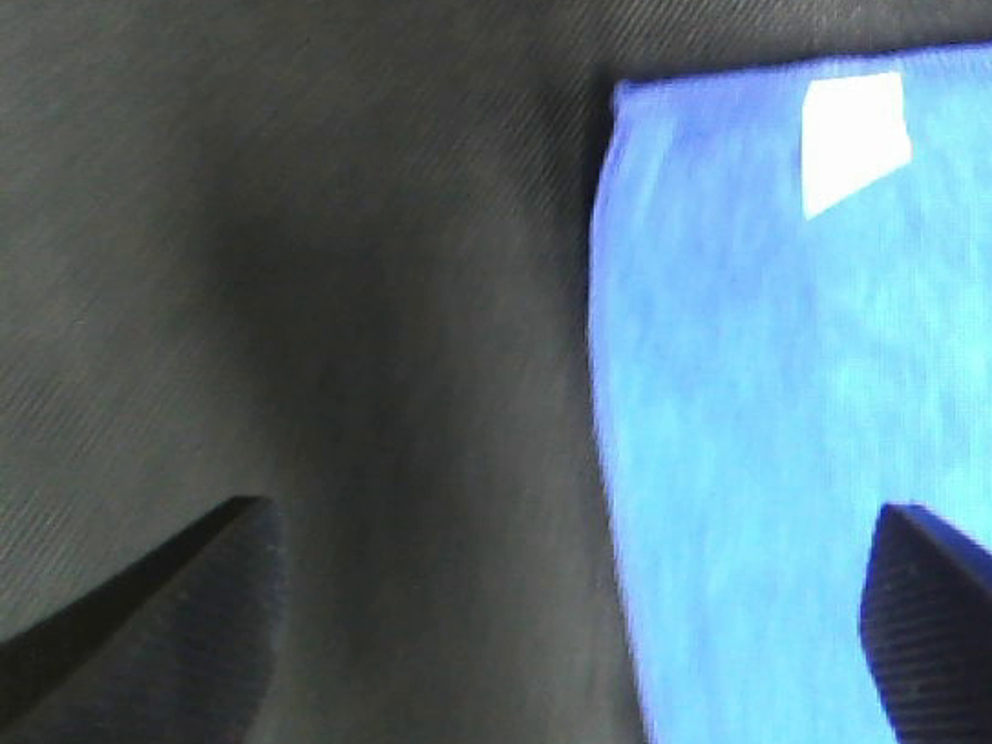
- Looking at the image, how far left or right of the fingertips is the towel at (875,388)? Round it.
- Right 8 centimetres
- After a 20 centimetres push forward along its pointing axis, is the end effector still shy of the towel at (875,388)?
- No
